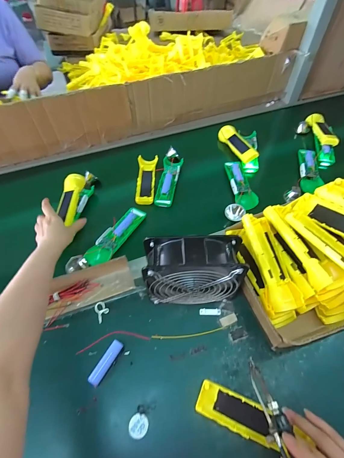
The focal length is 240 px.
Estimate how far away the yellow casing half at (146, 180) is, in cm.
62.0
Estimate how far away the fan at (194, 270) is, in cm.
39.1
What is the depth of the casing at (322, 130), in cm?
69.7
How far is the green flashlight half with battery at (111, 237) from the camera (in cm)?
51.4
